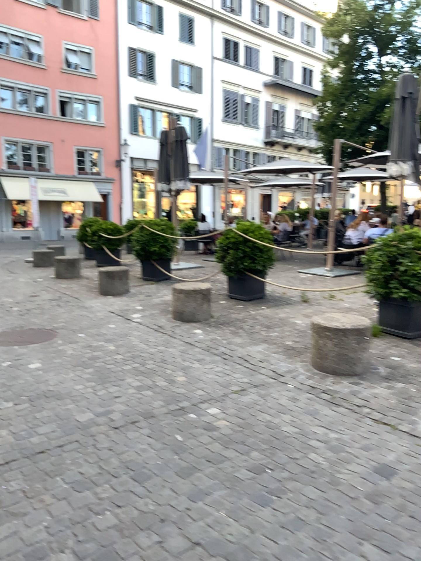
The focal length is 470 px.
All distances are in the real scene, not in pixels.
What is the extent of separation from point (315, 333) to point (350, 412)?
872mm

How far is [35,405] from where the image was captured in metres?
3.16

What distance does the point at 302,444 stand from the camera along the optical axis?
268 cm

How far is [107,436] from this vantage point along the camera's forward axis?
2.75 m

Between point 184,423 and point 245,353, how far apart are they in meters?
1.66

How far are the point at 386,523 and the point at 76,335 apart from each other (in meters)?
3.71

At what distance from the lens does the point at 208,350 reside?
180 inches

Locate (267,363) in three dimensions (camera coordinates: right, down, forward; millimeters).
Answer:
(515, 796, 4172)

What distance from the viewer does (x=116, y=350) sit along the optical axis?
4465 millimetres

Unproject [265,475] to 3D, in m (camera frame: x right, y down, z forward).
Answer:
(0.28, 1.01, 2.35)

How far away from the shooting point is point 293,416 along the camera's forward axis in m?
3.07

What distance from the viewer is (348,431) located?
285cm

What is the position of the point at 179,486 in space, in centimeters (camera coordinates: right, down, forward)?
(-14, 102, 225)

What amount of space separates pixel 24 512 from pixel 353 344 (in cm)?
271

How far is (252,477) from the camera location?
2.33 m

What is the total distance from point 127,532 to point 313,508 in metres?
0.82

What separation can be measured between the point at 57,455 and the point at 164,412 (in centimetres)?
78

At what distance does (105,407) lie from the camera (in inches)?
124
